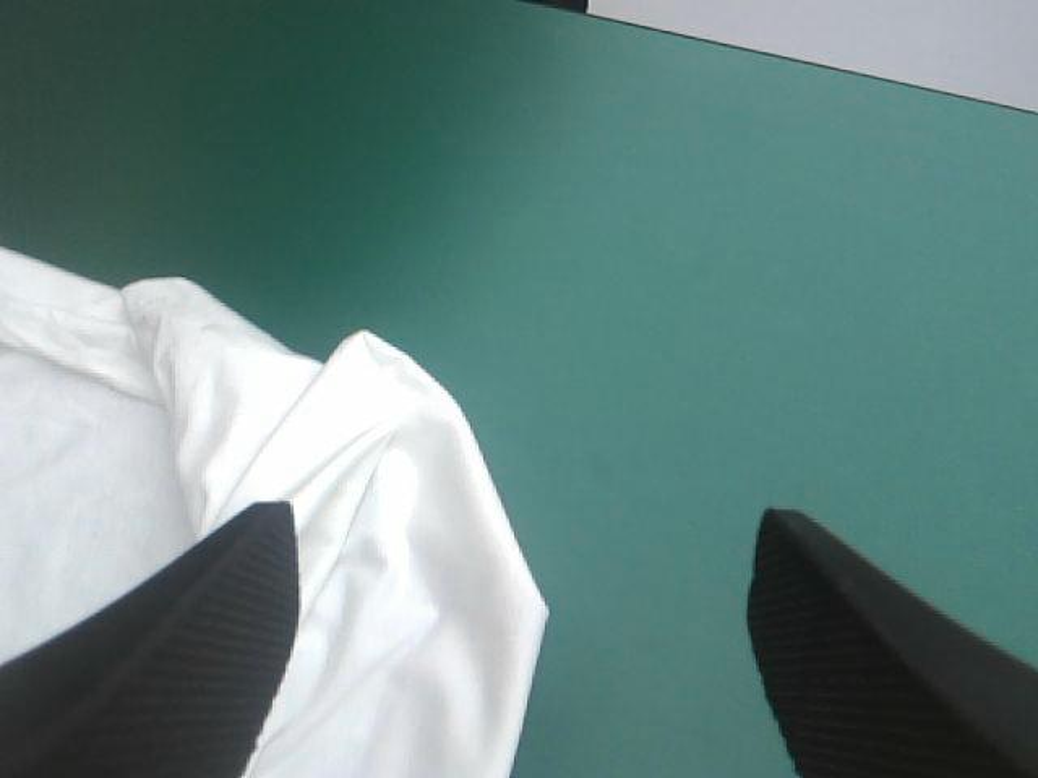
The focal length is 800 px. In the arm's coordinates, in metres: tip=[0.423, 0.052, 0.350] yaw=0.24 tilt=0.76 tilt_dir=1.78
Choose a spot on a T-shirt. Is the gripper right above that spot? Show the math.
T-shirt: at (325, 485)
Spot straight below the gripper: (497, 643)
Offset right in the image ≈ -0.082 m
Offset up in the image ≈ 0.068 m
Image right, in the arm's axes = (cos(yaw), sin(yaw)) = (cos(0.24), sin(0.24)) = (0.971, 0.238)
Image up, in the arm's axes = (-sin(yaw), cos(yaw)) = (-0.238, 0.971)
Move = offset right × image right + offset up × image up = -0.082 × (0.971, 0.238) + 0.068 × (-0.238, 0.971) = (-0.096, 0.047) m
Goal = tip + move = (0.423, 0.052) + (-0.096, 0.047) = (0.327, 0.099) m
Distance to move = √((-0.096)² + 0.047²) = 0.107 m
Lined up (within 0.02 m)? 0.107 ≥ 0.02, so no
